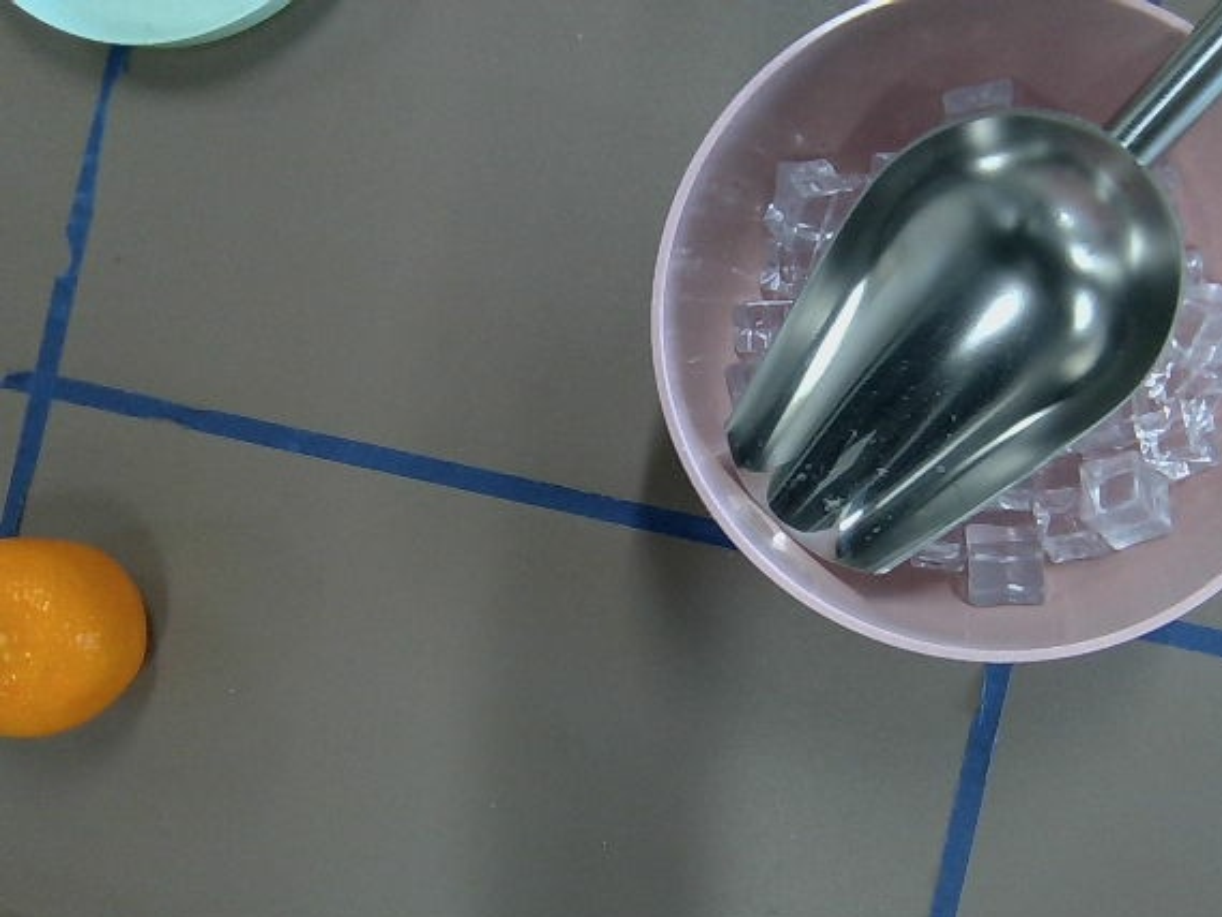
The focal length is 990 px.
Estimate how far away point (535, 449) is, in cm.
39.7
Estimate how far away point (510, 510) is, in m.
0.397
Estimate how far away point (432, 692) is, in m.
0.399
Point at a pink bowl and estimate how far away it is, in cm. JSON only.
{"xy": [855, 86], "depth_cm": 32.5}
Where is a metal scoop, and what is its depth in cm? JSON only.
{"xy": [991, 301], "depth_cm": 28.8}
